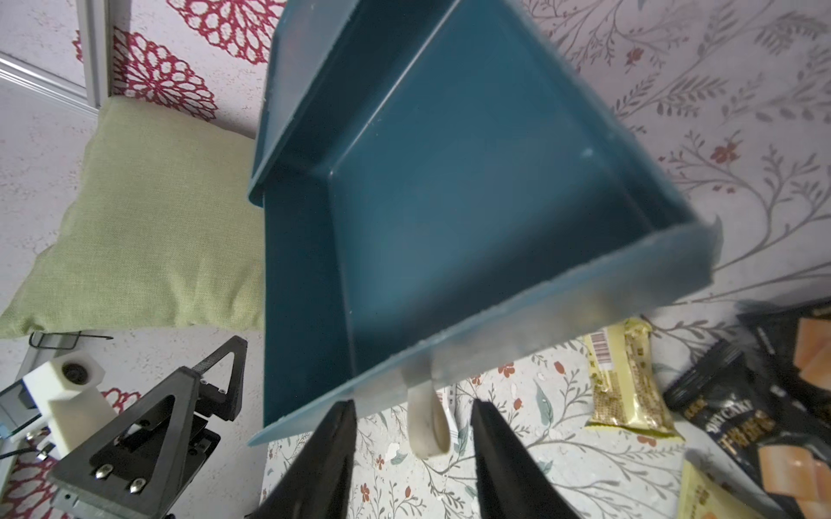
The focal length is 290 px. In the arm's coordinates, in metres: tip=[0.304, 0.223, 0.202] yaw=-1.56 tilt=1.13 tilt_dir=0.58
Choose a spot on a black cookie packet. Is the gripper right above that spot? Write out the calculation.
Black cookie packet: at (731, 401)
Going straight down, the gripper lands at: (433, 418)
Gap right in the image ≈ 0.063 m
Gap up in the image ≈ 0.004 m
Image right, in the arm's axes = (cos(yaw), sin(yaw)) = (cos(-1.56), sin(-1.56)) = (0.011, -1.000)
Image up, in the arm's axes = (-sin(yaw), cos(yaw)) = (1.000, 0.011)
Move = gap right × image right + gap up × image up = 0.063 × (0.011, -1.000) + 0.004 × (1.000, 0.011) = (0.005, -0.063) m
Goal = tip + move = (0.304, 0.223) + (0.005, -0.063) = (0.309, 0.160) m
Distance to move = √(0.005² + (-0.063)²) = 0.063 m
Lined up (within 0.02 m)? 0.063 ≥ 0.02, so no
